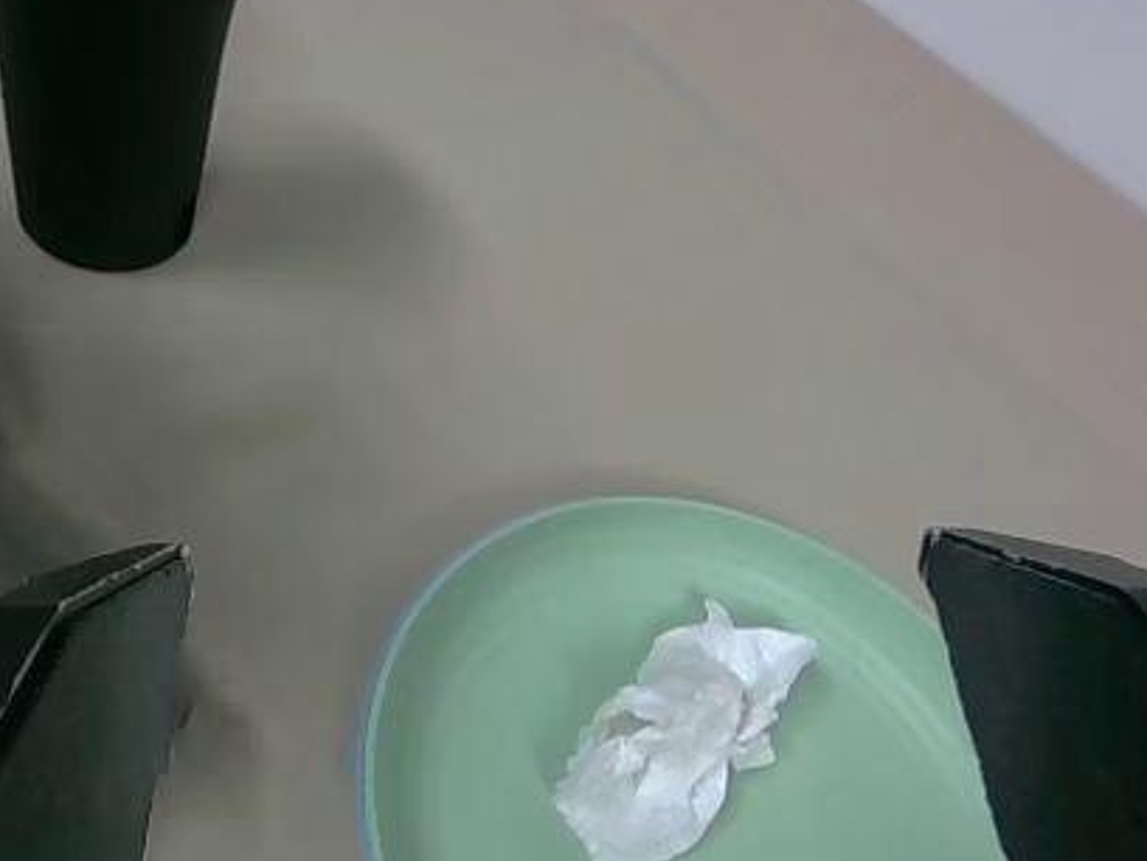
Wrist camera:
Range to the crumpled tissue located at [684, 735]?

Approximately 289 mm

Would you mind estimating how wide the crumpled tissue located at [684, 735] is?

Approximately 35 mm

